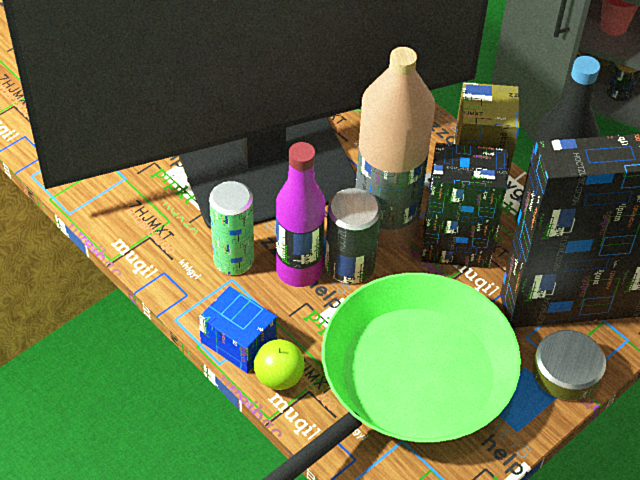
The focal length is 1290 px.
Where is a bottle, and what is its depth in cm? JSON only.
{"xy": [396, 146], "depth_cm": 154.8}
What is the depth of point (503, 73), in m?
3.127
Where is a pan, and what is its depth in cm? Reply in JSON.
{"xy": [413, 363], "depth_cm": 159.8}
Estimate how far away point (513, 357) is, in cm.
156.6
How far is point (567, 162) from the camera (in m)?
1.415
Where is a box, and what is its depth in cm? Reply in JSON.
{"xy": [237, 328], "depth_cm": 155.8}
